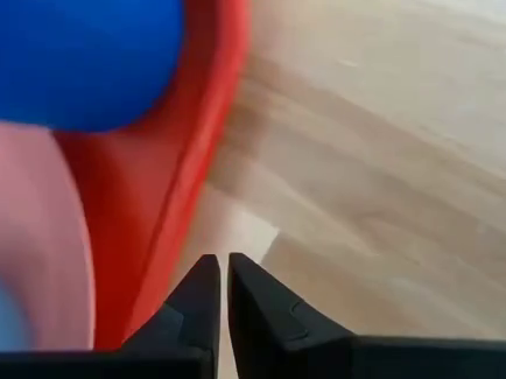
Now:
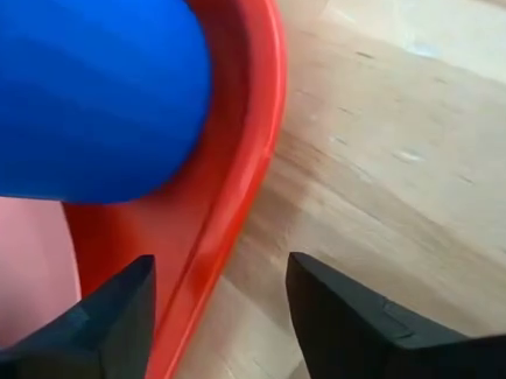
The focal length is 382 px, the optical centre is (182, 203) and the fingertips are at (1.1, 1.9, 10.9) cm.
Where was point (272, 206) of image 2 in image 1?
[242, 119]
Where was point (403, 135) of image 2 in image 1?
[343, 45]
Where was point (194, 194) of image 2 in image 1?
[172, 122]
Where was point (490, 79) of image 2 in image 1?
out of view
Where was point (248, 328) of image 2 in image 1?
[234, 222]
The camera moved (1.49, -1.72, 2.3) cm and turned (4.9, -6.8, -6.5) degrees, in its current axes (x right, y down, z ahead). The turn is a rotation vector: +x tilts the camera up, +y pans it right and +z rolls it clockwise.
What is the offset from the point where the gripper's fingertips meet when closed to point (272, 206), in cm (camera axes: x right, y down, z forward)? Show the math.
Same point in image 1: (242, 119)
Lens distortion: small
With the camera's turn undone = (242, 119) rotated by (-4.9, 6.8, 6.5) degrees = (296, 161)
Parallax in y = 161 - 206 = -45 px
Pixels from centre = 161 - 203 = -42 px
Depth = (focal length * move down - pixels from centre * move ahead) / parallax = (382 * (-1.72) - (-42) * 2.3) / (-45) = (-657.04 - (-96.6)) / (-45) = -560.44 / (-45) = 12.5 cm
Right of the camera = (x - centre x) * depth / focal length = (272 - 182) * 12.5 / 382 = 2.9 cm
Down from the camera = (y - centre y) * depth / focal length = (206 - 203) * 12.5 / 382 = 0.1 cm
Offset = (right, down, depth) - fingertips = (2.9, 0.1, 12.5) - (1.1, 1.9, 10.9) = (1.8, -1.8, 1.6) cm
Between the fingers? no
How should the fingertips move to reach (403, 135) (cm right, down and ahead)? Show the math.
Same point in image 1: (343, 45)
Lens distortion: small
With the camera's turn undone = (343, 45) rotated by (-4.9, 6.8, 6.5) degrees = (410, 96)
Parallax in y = 96 - 135 = -39 px
Pixels from centre = 96 - 203 = -107 px
Depth = (focal length * move down - pixels from centre * move ahead) / parallax = (382 * (-1.72) - (-107) * 2.3) / (-39) = (-657.04 - (-246.1)) / (-39) = -410.94 / (-39) = 10.5 cm
Right of the camera = (x - centre x) * depth / focal length = (403 - 182) * 10.5 / 382 = 6.1 cm
Down from the camera = (y - centre y) * depth / focal length = (135 - 203) * 10.5 / 382 = -1.9 cm
Offset = (right, down, depth) - fingertips = (6.1, -1.9, 10.5) - (1.1, 1.9, 10.9) = (5.0, -3.8, -0.4) cm
Between the fingers? no
